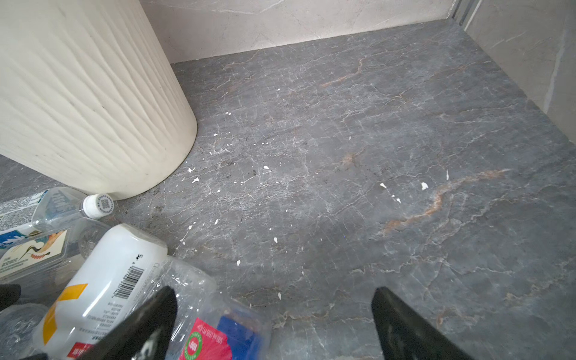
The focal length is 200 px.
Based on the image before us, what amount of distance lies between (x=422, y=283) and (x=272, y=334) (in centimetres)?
15.6

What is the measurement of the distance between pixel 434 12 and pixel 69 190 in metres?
0.759

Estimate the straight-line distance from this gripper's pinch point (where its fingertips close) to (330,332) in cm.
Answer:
14.1

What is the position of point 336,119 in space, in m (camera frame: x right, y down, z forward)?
(0.100, -0.093, 0.332)

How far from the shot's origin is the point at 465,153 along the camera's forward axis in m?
0.264

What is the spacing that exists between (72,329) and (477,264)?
1.239 feet

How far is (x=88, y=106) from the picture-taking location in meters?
0.207

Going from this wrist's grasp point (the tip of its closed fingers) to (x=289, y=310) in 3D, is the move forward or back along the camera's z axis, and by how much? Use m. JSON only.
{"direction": "forward", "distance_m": 0.112}

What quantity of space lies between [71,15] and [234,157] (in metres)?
0.211

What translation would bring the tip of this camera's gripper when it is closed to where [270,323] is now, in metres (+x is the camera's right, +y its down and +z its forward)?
(-0.003, 0.085, 0.109)

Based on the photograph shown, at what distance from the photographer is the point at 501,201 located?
228mm

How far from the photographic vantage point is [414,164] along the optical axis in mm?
268

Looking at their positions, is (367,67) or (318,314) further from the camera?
(367,67)

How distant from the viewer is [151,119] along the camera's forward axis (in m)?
0.264

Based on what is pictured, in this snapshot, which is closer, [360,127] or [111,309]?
[111,309]

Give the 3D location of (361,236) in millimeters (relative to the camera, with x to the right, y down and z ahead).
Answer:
(99, 62, 232)

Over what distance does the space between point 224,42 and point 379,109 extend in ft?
1.344

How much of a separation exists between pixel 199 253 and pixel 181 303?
0.182 m

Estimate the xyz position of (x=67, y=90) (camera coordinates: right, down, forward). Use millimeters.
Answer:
(-195, -79, 189)

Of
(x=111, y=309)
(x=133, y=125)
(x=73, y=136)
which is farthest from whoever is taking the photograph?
(x=133, y=125)

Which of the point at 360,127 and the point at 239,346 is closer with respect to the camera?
the point at 239,346

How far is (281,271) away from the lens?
0.226 m

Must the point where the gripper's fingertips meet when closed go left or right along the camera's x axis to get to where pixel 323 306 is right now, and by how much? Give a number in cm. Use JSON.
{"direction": "right", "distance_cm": 5.0}

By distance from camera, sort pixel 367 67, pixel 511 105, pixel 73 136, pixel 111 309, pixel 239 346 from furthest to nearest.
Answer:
pixel 367 67 → pixel 511 105 → pixel 73 136 → pixel 111 309 → pixel 239 346

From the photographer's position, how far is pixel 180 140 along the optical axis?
0.320m

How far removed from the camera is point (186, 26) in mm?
481

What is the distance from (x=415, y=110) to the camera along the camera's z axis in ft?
1.033
